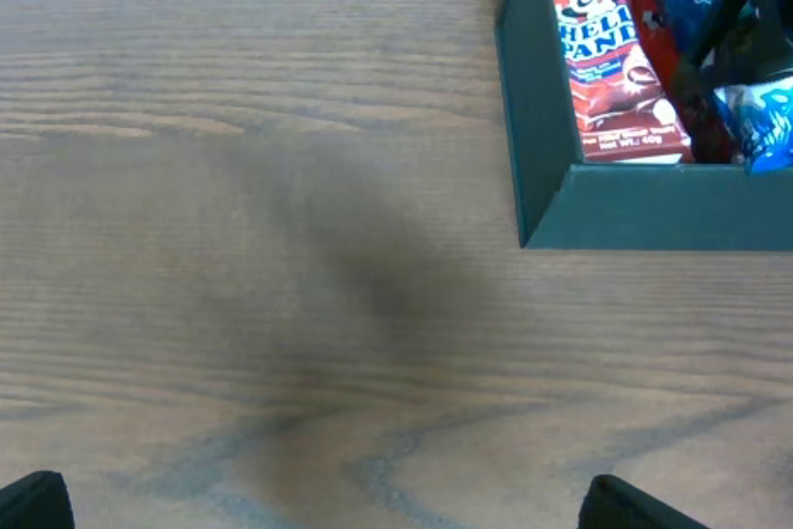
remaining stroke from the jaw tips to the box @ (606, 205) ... 19.8 cm.
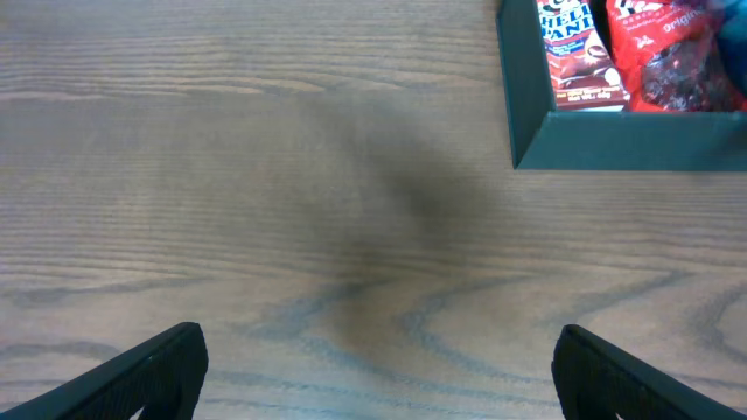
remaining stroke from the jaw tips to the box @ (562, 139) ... 19.7 cm.
